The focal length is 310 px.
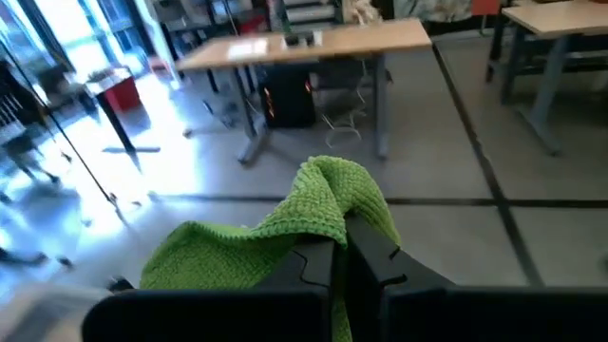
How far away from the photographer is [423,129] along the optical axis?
111.87 inches

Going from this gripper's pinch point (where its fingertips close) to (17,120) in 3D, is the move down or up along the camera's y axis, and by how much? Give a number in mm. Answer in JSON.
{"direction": "up", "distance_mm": 348}

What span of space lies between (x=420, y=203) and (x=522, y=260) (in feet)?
2.157

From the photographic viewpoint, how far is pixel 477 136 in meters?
2.632

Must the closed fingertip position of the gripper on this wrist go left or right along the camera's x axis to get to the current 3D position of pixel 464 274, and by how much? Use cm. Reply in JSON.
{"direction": "right", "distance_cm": 80.2}

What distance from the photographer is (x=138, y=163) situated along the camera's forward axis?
3.059m

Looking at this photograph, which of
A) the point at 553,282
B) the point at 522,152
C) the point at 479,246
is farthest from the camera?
the point at 522,152

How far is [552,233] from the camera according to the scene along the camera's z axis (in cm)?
173.6

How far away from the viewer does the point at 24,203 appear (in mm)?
2790

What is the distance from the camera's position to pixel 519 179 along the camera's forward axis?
2140mm

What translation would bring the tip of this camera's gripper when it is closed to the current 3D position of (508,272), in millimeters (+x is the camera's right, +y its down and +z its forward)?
(1019, 500, 1474)

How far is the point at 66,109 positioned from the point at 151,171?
2.719 ft

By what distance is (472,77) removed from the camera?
3.607m

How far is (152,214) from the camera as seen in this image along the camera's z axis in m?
2.381

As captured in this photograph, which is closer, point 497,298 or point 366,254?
point 497,298

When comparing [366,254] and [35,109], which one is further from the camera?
[35,109]

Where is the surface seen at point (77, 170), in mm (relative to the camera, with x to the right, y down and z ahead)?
(-2395, -16, 3147)

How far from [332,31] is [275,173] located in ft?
4.176

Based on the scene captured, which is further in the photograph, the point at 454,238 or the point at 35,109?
the point at 35,109

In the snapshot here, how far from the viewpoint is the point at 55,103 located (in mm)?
2249

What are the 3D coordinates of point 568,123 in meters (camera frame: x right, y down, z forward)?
(2.202, -0.417, 2.599)

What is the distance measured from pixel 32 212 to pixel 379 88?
315.3 cm

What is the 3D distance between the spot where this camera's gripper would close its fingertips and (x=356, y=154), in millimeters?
2589

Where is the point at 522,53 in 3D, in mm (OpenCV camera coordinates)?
(1912, -1067, 2754)

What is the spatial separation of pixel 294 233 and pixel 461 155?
2666 mm

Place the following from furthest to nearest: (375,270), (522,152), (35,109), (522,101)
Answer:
(522,101)
(522,152)
(35,109)
(375,270)

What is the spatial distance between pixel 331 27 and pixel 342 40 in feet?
1.544
